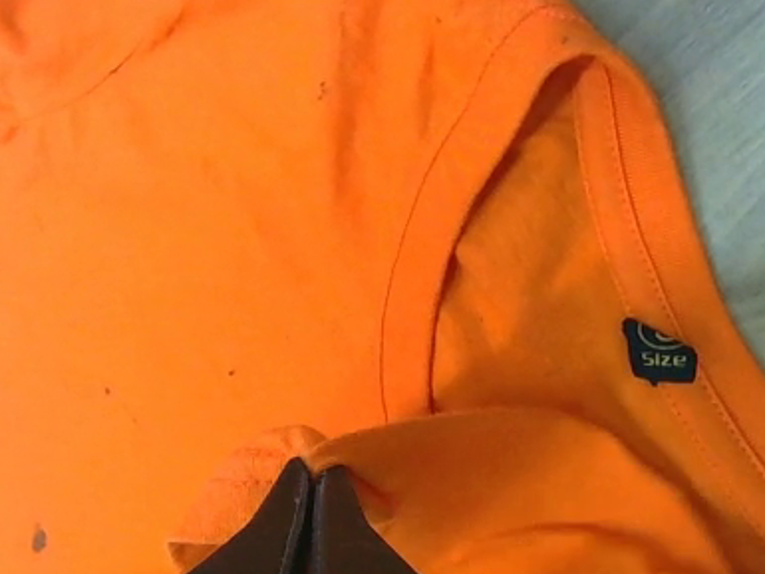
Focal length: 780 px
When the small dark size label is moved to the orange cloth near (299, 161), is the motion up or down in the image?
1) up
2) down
1
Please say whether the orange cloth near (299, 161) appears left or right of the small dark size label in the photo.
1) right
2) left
2
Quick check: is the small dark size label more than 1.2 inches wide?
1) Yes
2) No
2
